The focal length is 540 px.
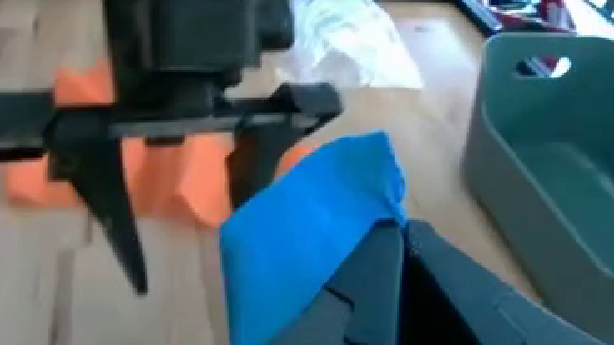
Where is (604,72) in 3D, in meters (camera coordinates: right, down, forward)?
(0.276, -0.093, 0.474)

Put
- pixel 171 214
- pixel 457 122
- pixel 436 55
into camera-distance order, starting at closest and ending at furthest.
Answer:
1. pixel 171 214
2. pixel 457 122
3. pixel 436 55

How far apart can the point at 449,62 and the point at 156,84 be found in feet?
1.481

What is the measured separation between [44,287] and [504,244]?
0.325m

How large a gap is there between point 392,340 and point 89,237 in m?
0.349

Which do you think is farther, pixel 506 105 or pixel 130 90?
pixel 506 105

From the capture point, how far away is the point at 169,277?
1.178ft

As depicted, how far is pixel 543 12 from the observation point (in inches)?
95.43

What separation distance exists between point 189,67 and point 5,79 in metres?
0.338

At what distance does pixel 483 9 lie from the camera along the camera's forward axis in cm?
74.4

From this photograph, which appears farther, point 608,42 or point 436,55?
point 436,55

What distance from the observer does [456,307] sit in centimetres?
6.9

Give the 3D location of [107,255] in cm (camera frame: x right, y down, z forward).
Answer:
(-12.9, 5.4, 36.7)

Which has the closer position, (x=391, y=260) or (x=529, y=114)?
(x=391, y=260)

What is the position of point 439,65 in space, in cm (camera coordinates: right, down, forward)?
(15.7, -12.6, 62.3)

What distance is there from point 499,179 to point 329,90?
0.177 m

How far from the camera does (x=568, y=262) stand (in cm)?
34.1

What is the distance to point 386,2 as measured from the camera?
2.415ft

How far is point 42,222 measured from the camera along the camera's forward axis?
1.246 ft

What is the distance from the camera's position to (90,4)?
24.03 inches

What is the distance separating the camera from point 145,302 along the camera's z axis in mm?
344

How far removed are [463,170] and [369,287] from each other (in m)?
0.427

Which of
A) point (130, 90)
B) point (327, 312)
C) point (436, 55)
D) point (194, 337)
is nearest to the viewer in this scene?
point (327, 312)
